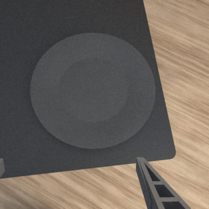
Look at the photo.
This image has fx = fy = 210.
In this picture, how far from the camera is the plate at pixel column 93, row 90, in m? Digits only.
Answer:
0.410
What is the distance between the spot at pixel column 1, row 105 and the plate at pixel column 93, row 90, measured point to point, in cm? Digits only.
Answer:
18.0
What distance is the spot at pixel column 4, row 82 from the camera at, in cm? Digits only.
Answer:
40.9
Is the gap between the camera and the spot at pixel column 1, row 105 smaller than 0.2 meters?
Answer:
No.
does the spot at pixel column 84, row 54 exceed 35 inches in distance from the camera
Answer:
No.
